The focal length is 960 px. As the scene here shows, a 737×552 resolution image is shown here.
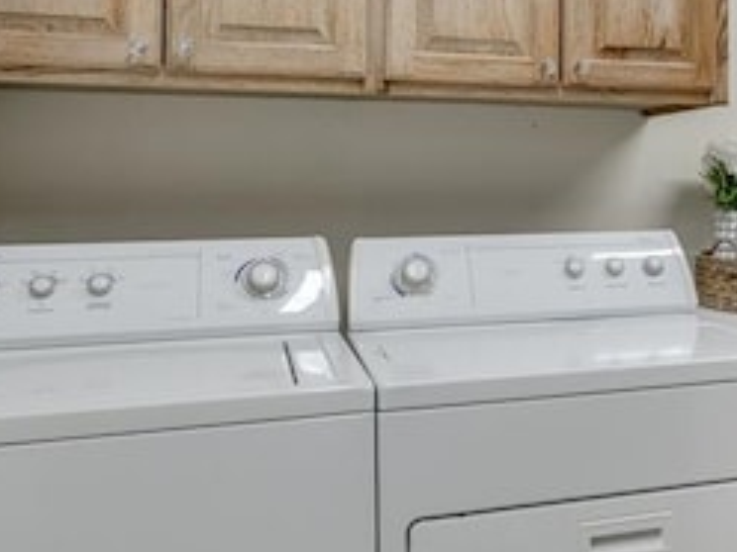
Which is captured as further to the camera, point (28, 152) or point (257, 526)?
point (28, 152)

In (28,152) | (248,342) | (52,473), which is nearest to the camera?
(52,473)

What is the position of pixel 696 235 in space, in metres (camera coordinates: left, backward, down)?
(-0.86, -2.43, -0.10)

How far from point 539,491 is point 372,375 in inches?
12.0

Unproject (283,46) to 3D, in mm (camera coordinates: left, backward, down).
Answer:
(153, -1875, -441)

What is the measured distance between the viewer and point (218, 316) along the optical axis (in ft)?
6.25

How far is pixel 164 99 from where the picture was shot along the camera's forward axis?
2251 mm

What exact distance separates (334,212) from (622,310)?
28.3 inches

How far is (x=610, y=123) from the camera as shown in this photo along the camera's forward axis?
2383 millimetres

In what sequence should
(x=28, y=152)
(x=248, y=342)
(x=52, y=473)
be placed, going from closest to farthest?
(x=52, y=473), (x=248, y=342), (x=28, y=152)

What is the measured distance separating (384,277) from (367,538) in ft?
2.20

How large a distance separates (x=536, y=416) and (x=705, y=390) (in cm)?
28

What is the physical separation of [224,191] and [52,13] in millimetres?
581

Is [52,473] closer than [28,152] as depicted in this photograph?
Yes

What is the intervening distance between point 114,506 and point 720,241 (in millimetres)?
1529

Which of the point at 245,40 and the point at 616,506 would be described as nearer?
the point at 616,506

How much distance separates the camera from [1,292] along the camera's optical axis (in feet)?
6.19

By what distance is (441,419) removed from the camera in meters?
1.43

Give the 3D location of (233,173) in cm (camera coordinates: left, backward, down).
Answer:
(29, -228, -24)

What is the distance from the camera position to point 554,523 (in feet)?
4.75

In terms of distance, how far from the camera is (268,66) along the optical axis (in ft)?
6.13

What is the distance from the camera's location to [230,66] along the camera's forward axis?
1.86m

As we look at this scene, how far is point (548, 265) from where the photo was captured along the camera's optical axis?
2023mm
